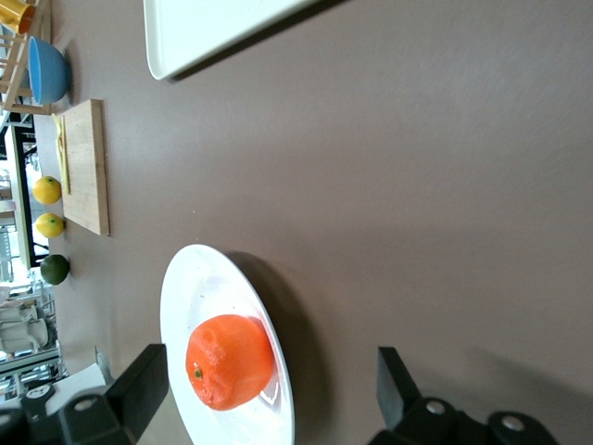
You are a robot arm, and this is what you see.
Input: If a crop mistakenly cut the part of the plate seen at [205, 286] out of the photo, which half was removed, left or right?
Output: Left
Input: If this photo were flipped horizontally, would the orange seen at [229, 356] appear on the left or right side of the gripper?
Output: Right
